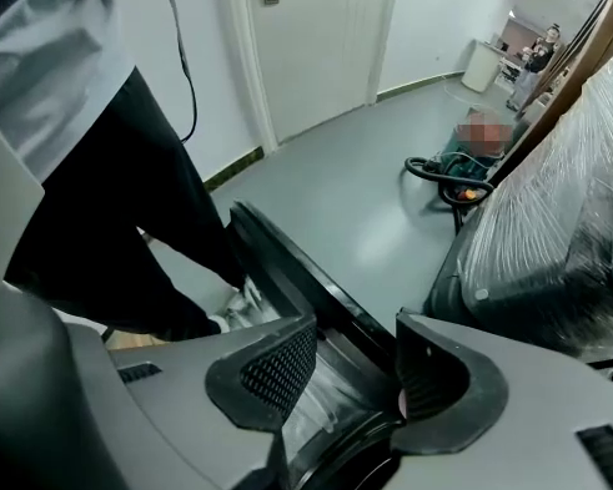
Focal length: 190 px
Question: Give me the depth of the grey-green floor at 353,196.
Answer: Around 0.96 m.

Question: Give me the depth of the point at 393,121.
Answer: Around 1.21 m.

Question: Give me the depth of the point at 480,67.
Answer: Around 1.24 m.

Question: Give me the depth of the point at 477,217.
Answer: Around 0.60 m.

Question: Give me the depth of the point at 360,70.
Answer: Around 0.98 m.

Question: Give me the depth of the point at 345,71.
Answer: Around 0.95 m.

